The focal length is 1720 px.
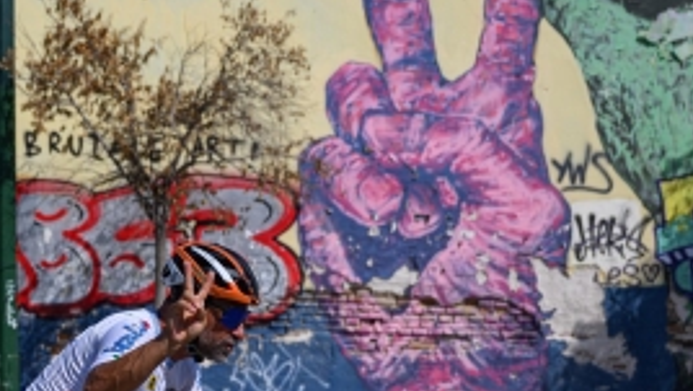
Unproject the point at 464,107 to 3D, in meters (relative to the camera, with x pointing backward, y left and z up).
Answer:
(-16.81, -1.12, 0.84)

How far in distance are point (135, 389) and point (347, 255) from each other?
12146mm

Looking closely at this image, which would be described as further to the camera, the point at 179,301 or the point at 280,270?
the point at 280,270

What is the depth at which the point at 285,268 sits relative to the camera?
1648cm

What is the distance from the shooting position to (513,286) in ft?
55.2

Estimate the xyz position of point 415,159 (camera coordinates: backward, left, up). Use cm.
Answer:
(-1673, -65, 34)

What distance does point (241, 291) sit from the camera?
4.54 meters

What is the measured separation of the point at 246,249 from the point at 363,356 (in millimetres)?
1520

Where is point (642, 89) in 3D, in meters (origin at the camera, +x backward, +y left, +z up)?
(-16.95, -2.82, 1.01)

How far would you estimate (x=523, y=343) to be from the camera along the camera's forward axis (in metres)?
16.9

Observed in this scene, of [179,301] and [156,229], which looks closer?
[179,301]

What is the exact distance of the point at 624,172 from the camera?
55.5ft

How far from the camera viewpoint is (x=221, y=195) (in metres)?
16.4

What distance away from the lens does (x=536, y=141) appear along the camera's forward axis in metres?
16.9

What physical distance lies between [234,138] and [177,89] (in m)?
0.96

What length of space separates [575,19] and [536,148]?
129 centimetres

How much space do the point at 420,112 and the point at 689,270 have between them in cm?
299

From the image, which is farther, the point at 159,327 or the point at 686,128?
the point at 686,128

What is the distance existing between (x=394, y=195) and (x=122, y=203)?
2610 mm

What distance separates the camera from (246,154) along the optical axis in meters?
16.3

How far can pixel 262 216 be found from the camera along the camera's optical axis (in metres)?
16.5
